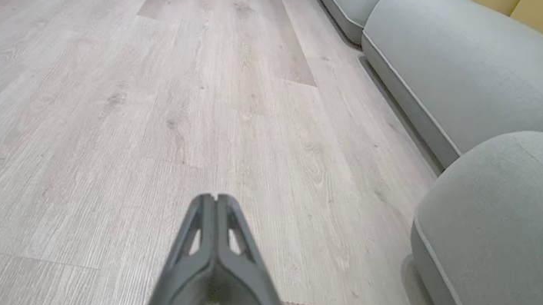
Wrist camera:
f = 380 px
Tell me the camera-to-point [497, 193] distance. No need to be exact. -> 59 cm
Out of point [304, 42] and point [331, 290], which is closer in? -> point [331, 290]
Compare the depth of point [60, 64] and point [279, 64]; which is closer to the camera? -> point [60, 64]
